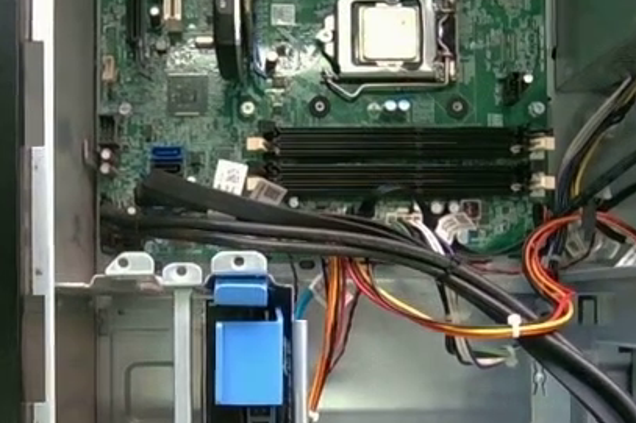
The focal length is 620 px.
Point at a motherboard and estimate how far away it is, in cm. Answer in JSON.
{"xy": [322, 64], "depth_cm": 33.6}
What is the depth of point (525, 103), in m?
0.336
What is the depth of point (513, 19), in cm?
33.7
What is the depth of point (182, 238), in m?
0.274
